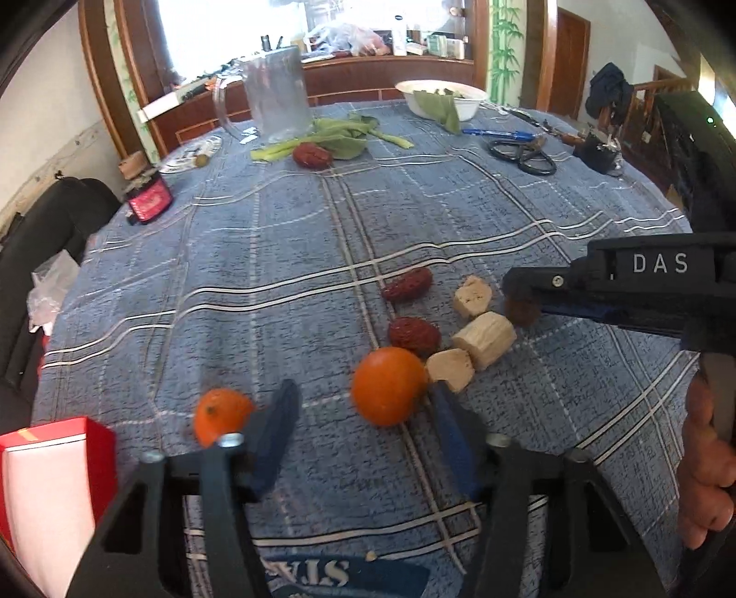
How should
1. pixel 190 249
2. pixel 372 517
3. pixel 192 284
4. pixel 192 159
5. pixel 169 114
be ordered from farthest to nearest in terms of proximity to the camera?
1. pixel 169 114
2. pixel 192 159
3. pixel 190 249
4. pixel 192 284
5. pixel 372 517

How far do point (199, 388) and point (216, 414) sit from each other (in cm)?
3.8

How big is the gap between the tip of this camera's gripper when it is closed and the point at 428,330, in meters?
0.04

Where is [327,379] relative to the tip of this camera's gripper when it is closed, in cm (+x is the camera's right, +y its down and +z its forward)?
(-2.0, 0.1, 1.4)

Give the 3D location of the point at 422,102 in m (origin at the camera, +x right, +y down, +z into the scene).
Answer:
(0.084, -0.304, 0.326)

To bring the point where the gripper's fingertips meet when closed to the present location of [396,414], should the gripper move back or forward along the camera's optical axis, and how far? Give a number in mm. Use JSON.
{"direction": "back", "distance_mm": 19}

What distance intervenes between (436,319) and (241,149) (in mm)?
397

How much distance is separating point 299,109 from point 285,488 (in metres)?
0.40

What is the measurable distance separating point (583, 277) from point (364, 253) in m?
0.14

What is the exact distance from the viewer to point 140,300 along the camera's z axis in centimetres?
18.9

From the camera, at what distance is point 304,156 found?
0.27m

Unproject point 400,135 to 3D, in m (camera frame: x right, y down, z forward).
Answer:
(0.048, -0.238, 0.331)

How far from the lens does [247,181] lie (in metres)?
0.28

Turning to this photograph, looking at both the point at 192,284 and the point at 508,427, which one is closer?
the point at 508,427

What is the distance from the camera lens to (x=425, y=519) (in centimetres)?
10.0

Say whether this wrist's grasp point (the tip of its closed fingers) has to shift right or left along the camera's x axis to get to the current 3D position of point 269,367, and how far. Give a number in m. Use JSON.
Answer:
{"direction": "left", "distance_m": 0.053}

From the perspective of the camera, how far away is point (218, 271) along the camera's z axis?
195 mm

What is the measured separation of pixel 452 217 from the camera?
214 mm

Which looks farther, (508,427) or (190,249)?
(190,249)

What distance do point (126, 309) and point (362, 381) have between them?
222 millimetres

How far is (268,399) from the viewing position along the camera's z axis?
13.9cm

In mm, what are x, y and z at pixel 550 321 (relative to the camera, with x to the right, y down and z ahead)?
(119, 6, 154)

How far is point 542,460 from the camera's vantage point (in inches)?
2.49

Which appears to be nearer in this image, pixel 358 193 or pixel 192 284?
pixel 192 284

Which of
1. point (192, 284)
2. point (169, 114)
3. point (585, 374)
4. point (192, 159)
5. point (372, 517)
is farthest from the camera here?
point (169, 114)

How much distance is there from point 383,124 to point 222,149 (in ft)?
0.87

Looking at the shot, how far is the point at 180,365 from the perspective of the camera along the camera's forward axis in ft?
0.48
